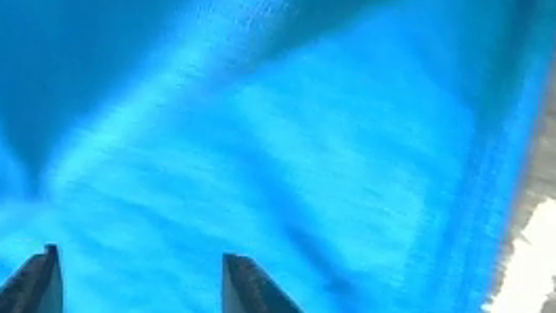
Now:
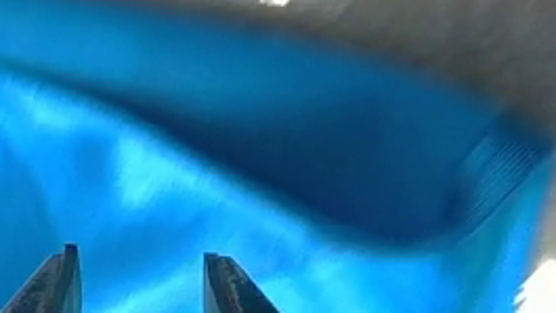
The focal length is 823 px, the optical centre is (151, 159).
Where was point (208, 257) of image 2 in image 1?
on the gripper
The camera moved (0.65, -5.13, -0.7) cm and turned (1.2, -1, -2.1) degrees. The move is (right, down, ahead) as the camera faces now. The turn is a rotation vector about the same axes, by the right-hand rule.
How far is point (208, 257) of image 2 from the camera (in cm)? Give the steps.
In image 1: it moves with the camera, so can't triangulate
Depth by eye ≈ 14.8 cm
